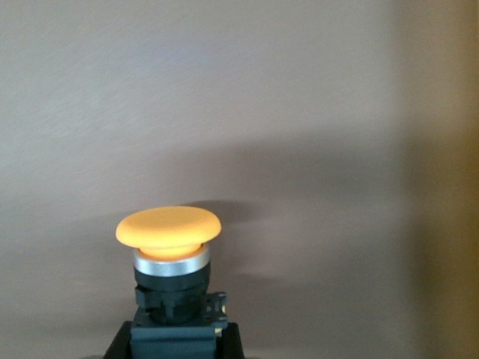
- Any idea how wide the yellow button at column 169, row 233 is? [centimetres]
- 3.9cm.
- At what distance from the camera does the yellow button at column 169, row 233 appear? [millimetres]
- 126mm.
